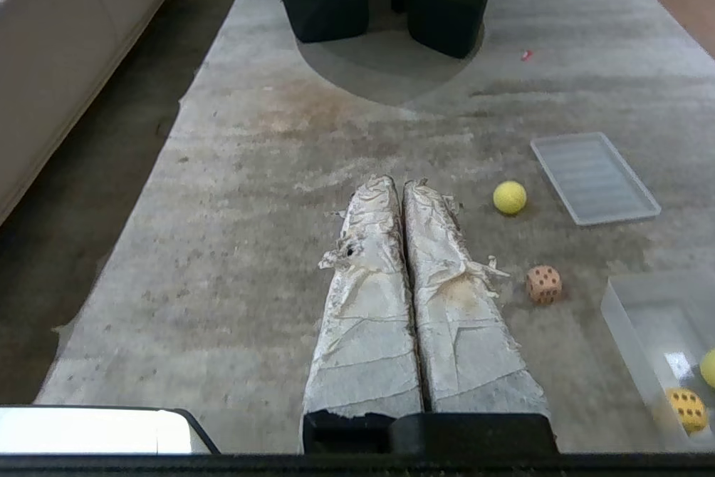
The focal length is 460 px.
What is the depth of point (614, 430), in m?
0.679
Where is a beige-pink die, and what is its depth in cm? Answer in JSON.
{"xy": [544, 284], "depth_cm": 79.4}
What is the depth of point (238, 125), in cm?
121.8
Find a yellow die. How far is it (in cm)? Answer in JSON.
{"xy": [688, 410], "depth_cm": 64.0}
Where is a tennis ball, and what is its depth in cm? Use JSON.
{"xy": [508, 197], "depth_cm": 92.9}
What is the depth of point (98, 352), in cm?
80.4
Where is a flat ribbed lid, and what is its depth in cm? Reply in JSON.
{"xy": [592, 178], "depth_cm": 101.9}
